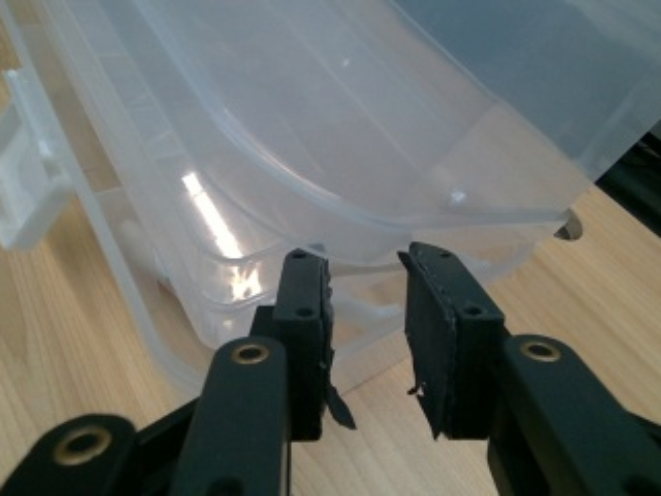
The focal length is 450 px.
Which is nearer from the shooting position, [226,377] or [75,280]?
[226,377]

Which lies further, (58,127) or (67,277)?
(67,277)

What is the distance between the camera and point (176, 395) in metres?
0.229

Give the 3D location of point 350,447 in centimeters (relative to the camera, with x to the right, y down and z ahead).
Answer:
(1.0, 10.5, 23.6)

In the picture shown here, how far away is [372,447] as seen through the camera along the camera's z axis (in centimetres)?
23.8

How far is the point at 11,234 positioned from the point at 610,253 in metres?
0.424

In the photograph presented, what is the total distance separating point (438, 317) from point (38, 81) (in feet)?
0.715

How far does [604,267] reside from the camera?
36.9 cm

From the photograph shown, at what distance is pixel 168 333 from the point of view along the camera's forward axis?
249 mm

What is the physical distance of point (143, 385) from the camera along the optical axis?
0.230 meters

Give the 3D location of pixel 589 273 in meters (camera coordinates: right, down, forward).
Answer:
(0.209, 0.021, 0.360)

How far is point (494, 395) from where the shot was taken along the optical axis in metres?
0.071

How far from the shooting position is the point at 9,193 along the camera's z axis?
0.711 ft

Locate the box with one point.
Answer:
(387, 102)

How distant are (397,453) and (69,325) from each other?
189 mm

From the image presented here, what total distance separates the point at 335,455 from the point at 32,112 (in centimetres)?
21.5

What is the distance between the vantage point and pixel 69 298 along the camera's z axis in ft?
0.812
